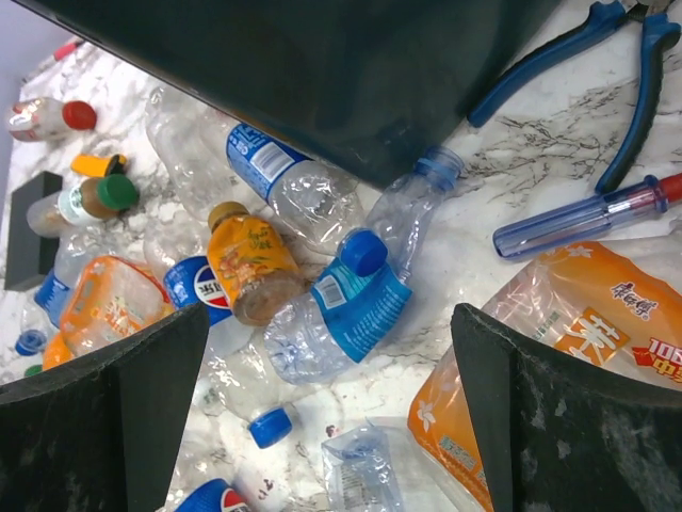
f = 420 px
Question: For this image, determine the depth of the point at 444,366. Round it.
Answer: ~23 cm

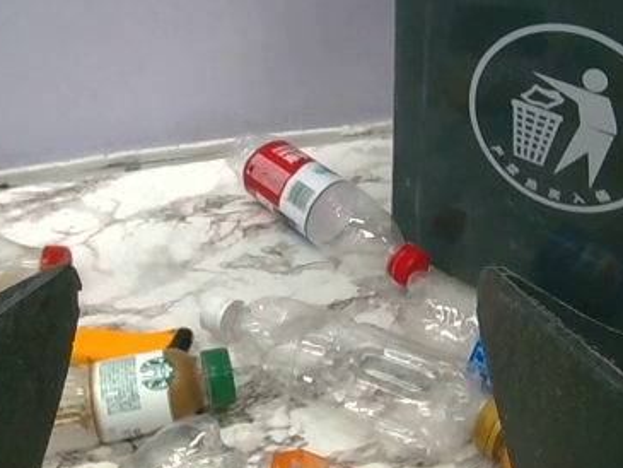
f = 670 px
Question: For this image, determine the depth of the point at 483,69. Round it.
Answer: ~44 cm

